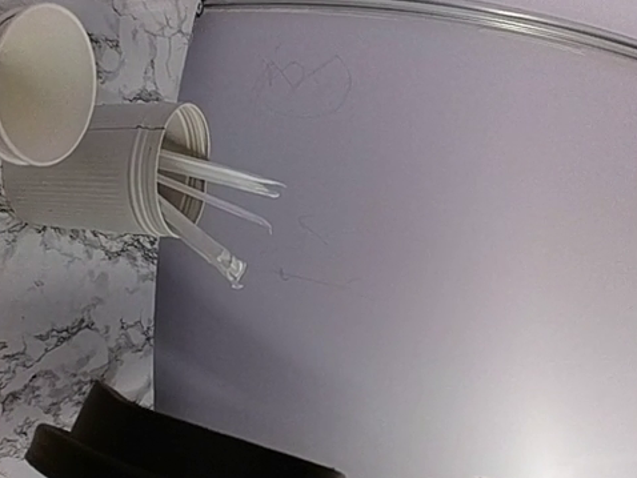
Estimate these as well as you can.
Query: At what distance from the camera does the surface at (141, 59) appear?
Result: 19.9 inches
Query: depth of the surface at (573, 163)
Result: 24.5 inches
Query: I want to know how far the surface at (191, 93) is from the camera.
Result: 27.7 inches
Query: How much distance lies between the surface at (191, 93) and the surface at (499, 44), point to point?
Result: 20.0 inches
